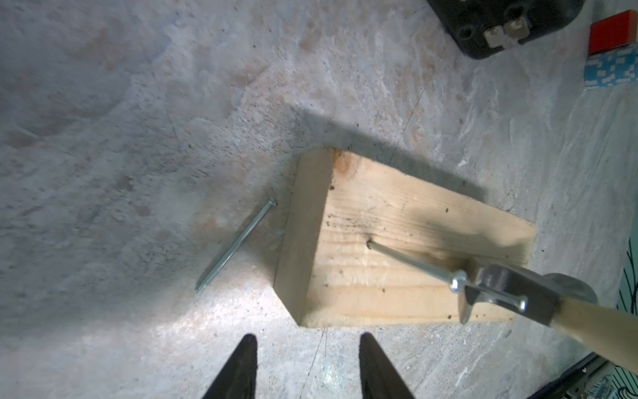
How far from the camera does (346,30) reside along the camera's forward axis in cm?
14.7

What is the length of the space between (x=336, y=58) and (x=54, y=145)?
5.53 inches

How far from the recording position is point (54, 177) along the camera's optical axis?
9.0cm

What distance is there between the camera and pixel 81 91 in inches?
3.61

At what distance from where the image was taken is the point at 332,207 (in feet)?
0.35

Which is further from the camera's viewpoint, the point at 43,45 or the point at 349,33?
the point at 349,33

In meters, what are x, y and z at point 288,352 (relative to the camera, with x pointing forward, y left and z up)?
(0.145, 0.020, -0.090)

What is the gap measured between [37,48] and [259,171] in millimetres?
93

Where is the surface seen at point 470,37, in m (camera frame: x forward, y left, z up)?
(0.174, -0.105, 0.105)

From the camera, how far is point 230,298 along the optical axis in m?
0.13

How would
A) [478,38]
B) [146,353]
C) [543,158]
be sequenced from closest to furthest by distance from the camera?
[146,353], [478,38], [543,158]

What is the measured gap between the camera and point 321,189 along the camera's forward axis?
0.365ft

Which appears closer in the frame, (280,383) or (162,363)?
(162,363)

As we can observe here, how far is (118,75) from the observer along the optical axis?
0.318 ft

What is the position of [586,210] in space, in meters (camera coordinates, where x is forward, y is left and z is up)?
(0.357, -0.381, -0.015)

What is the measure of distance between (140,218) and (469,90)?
0.819 feet

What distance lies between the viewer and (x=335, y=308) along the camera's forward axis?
0.366ft

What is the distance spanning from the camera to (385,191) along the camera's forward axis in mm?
120

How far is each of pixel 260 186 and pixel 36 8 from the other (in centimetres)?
10.3

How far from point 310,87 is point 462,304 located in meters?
0.16

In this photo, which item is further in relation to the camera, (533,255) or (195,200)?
(533,255)

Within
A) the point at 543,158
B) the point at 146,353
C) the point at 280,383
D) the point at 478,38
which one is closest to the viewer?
the point at 146,353

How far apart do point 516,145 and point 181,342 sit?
1.066 feet
